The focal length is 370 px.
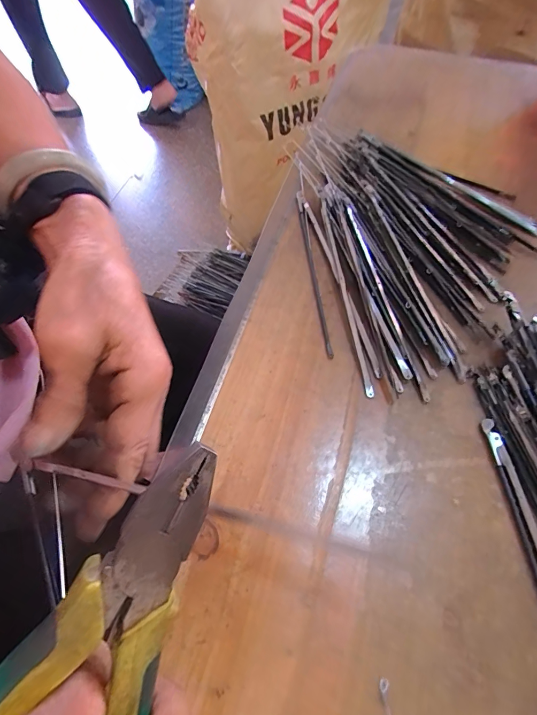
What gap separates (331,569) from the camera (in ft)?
0.620

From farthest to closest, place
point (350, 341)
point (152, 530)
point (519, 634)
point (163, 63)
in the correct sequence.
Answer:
1. point (163, 63)
2. point (350, 341)
3. point (519, 634)
4. point (152, 530)

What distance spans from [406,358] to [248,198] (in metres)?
0.765

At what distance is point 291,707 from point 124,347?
0.581ft

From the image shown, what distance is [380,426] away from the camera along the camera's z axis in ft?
0.759

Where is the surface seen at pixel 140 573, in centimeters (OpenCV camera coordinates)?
(-3.9, 6.6, 11.3)

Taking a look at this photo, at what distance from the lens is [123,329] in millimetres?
186

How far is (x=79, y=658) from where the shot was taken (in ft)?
0.345

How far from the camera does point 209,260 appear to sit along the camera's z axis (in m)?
0.936

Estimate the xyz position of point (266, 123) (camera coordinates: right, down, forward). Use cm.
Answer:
(-0.5, -48.0, 76.5)

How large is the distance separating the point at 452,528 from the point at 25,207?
1.005 feet

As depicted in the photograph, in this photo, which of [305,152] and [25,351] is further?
[305,152]

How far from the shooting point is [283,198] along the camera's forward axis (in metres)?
0.333

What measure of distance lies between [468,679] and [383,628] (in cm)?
4.0

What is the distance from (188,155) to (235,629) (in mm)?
1610

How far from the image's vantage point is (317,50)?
72.6cm

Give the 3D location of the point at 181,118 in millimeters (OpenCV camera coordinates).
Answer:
(-356, -974, 1521)

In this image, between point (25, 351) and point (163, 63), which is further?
point (163, 63)

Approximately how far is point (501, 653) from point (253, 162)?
2.880ft

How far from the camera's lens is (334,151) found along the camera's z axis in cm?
36.4

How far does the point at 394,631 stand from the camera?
176mm

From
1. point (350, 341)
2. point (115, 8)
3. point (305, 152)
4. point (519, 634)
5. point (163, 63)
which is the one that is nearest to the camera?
point (519, 634)

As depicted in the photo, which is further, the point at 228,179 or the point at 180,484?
the point at 228,179
